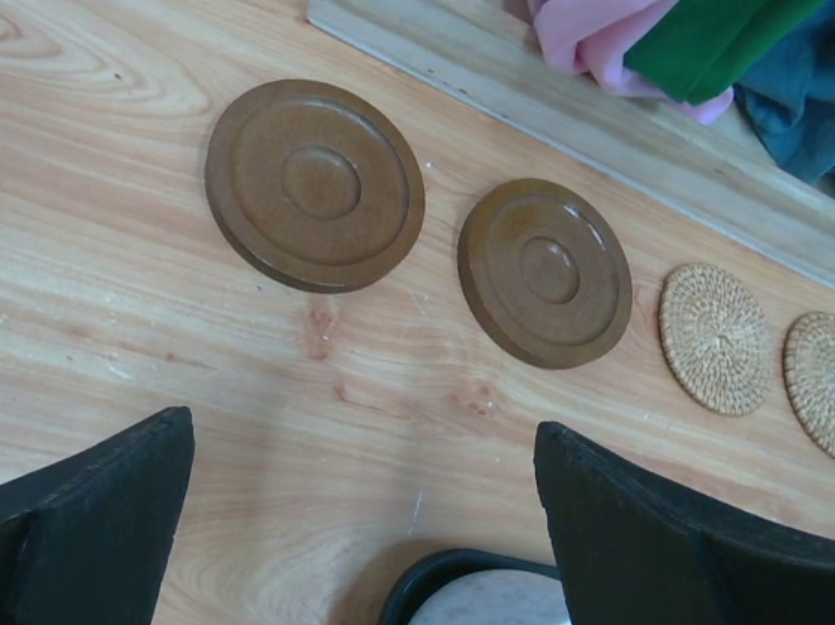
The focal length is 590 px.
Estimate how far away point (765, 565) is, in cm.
6.3
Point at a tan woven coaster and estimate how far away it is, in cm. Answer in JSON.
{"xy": [712, 322], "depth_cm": 36.6}
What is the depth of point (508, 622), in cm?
19.4
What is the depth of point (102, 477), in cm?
9.9
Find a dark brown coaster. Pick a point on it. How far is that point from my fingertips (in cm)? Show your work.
Where the fingertips would meet: pixel (361, 430), depth ≈ 14.9 cm
Dark brown coaster: pixel (314, 180), depth ≈ 28.6 cm
Forward = object depth − fingertip depth = 28.6 − 14.9 = 13.7 cm
Right of the fingertips ≈ -2.4 cm
Down from the fingertips ≈ -10.5 cm
Distance = √(forward² + right² + down²) = √(13.7² + (-2.4)² + (-10.5)²) = 17.4 cm
